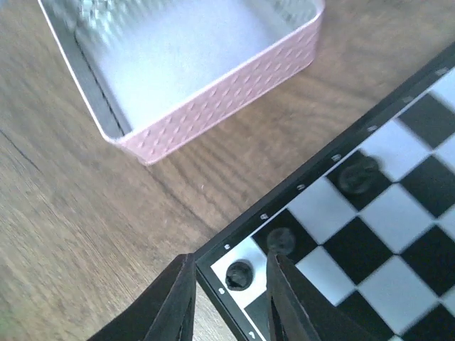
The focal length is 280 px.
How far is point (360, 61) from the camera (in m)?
0.219
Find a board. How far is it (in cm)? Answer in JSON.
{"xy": [375, 249], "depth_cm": 16.9}
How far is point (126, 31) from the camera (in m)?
0.265
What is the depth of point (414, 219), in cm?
17.0
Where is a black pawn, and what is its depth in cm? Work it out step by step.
Position in the image: (239, 273)
Edges: (237, 291), (241, 261)
Span in pixels = √((241 - 237)² + (291 - 261)²) = 30 px
Real span ≈ 1.9 cm
Depth = focal length · real span / span in pixels = 280 · 1.9 / 30 = 17.7 cm
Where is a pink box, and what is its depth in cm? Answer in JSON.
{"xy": [161, 69], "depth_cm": 24.7}
